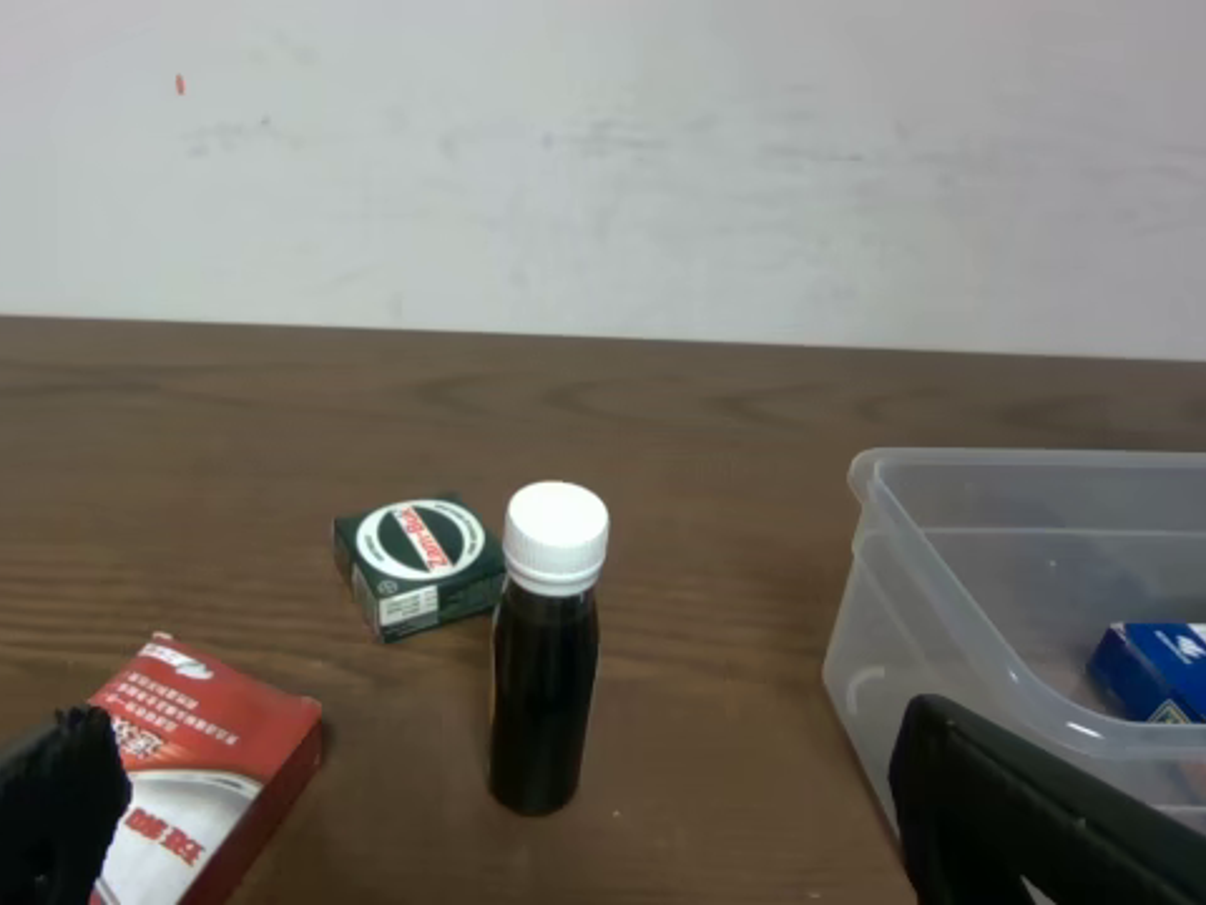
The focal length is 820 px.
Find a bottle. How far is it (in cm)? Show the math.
Position in the image: (559, 524)
Opposite edges: (494, 644), (597, 652)
Size in the image = √((597 − 494)² + (652 − 644)²) = 103 px
Actual size ≈ 3.1 cm
Distance = focal length × actual size ÷ size in the image = 820 × 3.1 ÷ 103 = 24.7 cm
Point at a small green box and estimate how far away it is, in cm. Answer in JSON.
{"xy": [418, 554], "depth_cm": 34.9}
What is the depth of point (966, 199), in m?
0.564
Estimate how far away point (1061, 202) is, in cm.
56.4
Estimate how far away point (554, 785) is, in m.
0.267
